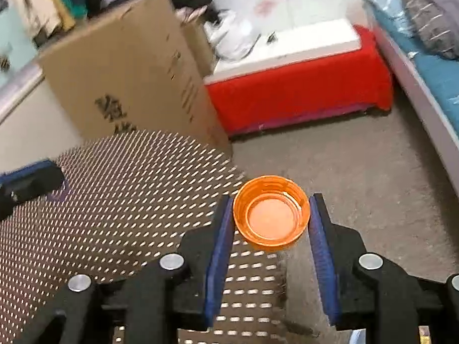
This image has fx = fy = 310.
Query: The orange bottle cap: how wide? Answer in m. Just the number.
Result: 0.030
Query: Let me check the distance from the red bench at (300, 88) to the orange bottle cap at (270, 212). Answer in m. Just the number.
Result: 1.218
